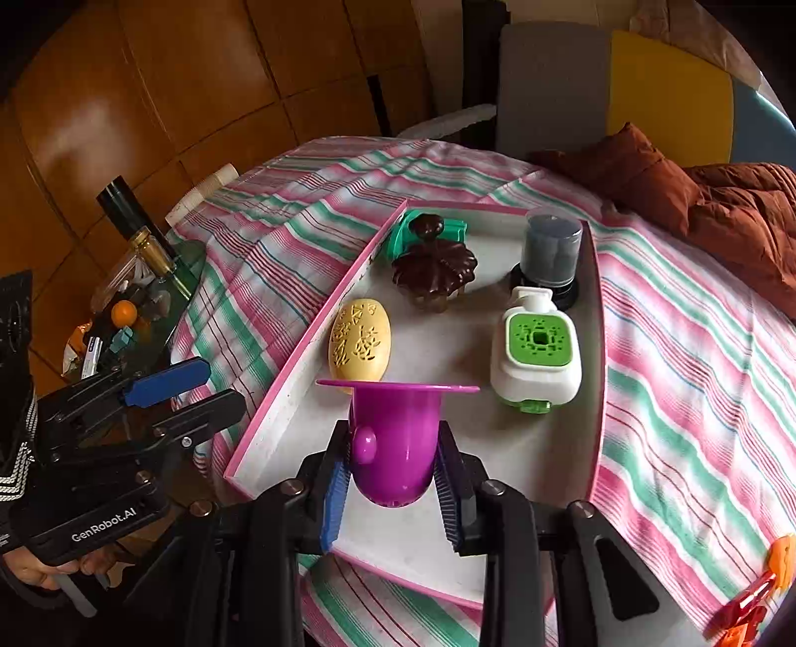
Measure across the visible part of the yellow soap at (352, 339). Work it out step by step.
True size ≈ 4.2 cm
Edge pixels: (329, 339), (391, 339)
Size in pixels = 391 − 329 = 62 px
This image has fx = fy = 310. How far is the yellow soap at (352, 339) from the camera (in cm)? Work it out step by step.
Depth = focal length × true size / size in pixels = 310 × 4.2 / 62 = 21.0 cm
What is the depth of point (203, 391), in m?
0.23
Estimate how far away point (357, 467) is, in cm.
9.7
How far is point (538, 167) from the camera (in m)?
0.35
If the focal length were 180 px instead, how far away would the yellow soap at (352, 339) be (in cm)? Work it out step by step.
Depth = focal length × true size / size in pixels = 180 × 4.2 / 62 = 12.2 cm
